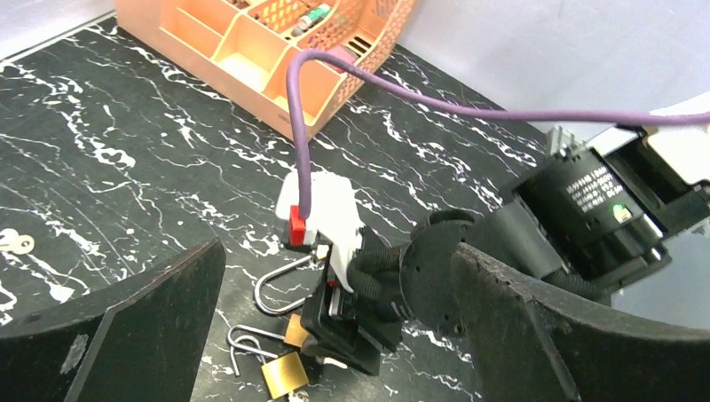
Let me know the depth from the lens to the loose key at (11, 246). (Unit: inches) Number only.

13.2

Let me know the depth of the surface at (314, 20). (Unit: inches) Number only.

26.9

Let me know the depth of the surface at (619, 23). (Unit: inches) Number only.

25.4

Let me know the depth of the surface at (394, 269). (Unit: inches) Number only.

10.3

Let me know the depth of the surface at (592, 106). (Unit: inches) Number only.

29.4

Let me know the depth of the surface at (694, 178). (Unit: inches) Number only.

8.3

